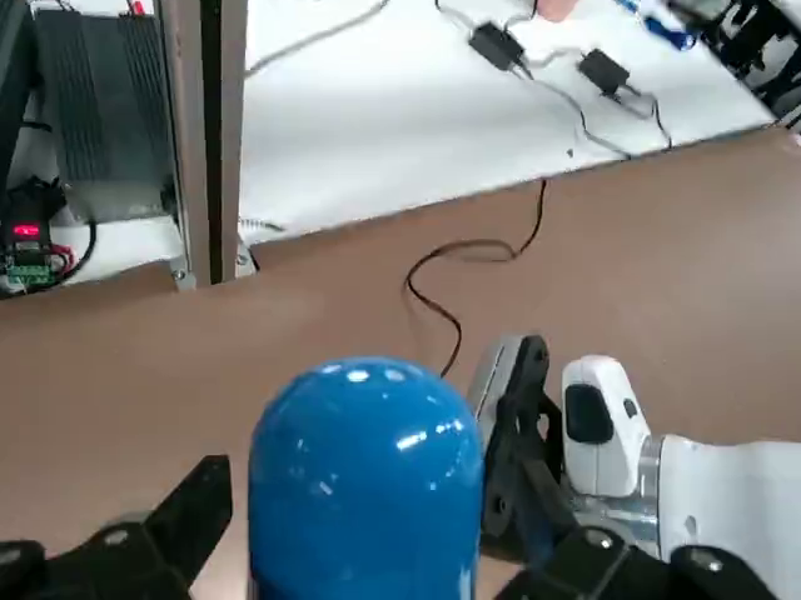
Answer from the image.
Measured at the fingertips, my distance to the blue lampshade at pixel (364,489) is 46 millimetres.
